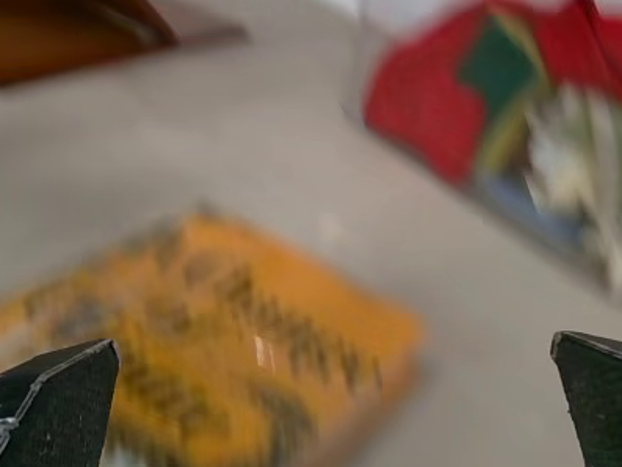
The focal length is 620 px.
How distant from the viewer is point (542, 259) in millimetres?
417

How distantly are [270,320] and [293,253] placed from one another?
0.177 ft

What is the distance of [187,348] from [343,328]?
0.238 feet

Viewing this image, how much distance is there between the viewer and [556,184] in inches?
15.99

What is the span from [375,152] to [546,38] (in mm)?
154

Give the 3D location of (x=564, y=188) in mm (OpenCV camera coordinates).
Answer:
(161, -28, 403)

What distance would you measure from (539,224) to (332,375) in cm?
22.4

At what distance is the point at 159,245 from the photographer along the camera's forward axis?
0.317 m

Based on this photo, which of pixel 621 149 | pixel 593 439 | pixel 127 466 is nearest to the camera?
pixel 593 439

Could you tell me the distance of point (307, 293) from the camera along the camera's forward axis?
299mm

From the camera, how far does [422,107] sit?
473 millimetres

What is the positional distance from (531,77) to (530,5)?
0.043 meters

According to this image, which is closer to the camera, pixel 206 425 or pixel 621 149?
pixel 206 425

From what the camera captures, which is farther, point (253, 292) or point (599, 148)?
point (599, 148)

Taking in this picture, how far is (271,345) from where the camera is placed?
0.877ft

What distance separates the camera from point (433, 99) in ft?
1.522

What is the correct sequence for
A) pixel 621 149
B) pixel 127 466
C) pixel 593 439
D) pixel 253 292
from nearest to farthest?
pixel 593 439 < pixel 127 466 < pixel 253 292 < pixel 621 149

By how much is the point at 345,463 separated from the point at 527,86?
0.278 m

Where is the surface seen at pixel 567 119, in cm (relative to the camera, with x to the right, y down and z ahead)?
(15.8, -7.0, 39.5)

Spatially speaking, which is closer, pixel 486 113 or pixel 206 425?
pixel 206 425

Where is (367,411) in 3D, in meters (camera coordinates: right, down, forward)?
(0.023, 0.075, 0.253)

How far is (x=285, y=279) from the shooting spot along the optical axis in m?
0.306

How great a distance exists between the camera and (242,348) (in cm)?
26.4
